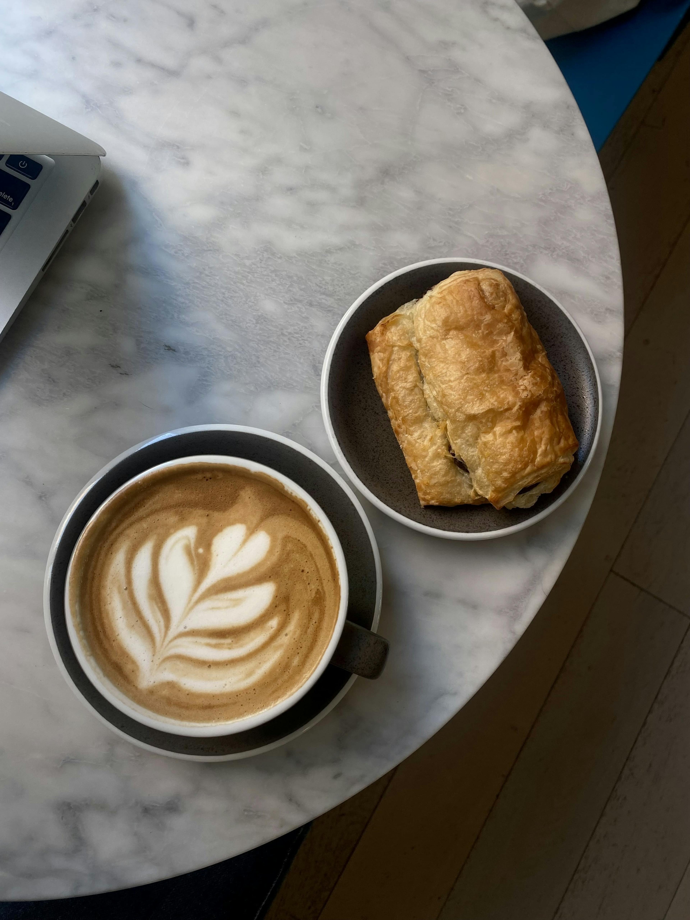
(1) Given 50 centimetres, is the latte cup nearer the camera than that? Write 1 for yes and 0 for no.
Solution: 1
(2) From the camera's point of view, is the flaky puff pastry seen at (473, 394) more than 60 centimetres away? Write 1 for yes and 0 for no.
Solution: 0
(3) Estimate how far from the lens the ceramic plate seen at (374, 424) is. Measure in cm. Number only.
Solution: 41.2
(4) Could you work out the distance between the flaky puff pastry seen at (473, 394) and the ceramic plate seen at (374, 424), in cm? Number only.
Solution: 5.0
